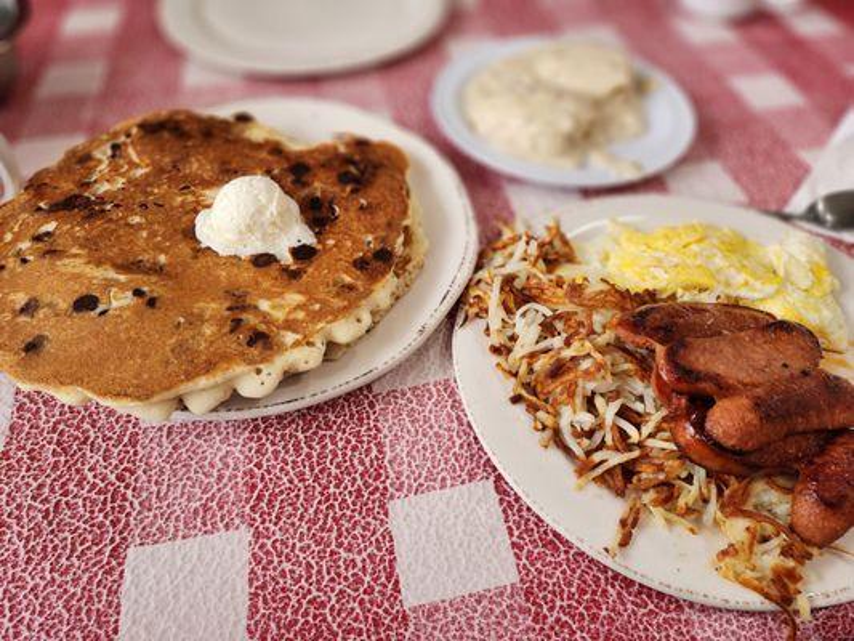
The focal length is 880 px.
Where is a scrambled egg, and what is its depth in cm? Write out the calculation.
Position in the image: (729, 271)
Edge pixels: (588, 249), (835, 300)
Apparent size = sqrt((835 - 588)^2 + (300 - 249)^2) = 252 px
Real size ≈ 14.4 cm
Distance from the camera = focal length * real size / apparent size = 880 * 14.4 / 252 = 50.3 cm
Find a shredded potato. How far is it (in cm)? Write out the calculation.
Position in the image: (619, 411)
Edge pixels: (484, 250), (801, 616)
Apparent size = sqrt((801 - 484)^2 + (616 - 250)^2) = 484 px
Real size ≈ 25.1 cm
Distance from the camera = focal length * real size / apparent size = 880 * 25.1 / 484 = 45.6 cm
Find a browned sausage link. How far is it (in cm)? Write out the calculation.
Position in the image: (739, 359)
Edge pixels: (659, 370), (819, 346)
Apparent size = sqrt((819 - 659)^2 + (370 - 346)^2) = 162 px
Real size ≈ 8.0 cm
Distance from the camera = focal length * real size / apparent size = 880 * 8.0 / 162 = 43.5 cm
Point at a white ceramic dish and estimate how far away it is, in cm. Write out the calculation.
Position in the image: (430, 281)
Edge pixels: (350, 390), (391, 124)
Apparent size = sqrt((391 - 350)^2 + (390 - 124)^2) = 269 px
Real size ≈ 15.7 cm
Distance from the camera = focal length * real size / apparent size = 880 * 15.7 / 269 = 51.4 cm
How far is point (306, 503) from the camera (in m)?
0.443
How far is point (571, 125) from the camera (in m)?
0.611
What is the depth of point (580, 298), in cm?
48.9
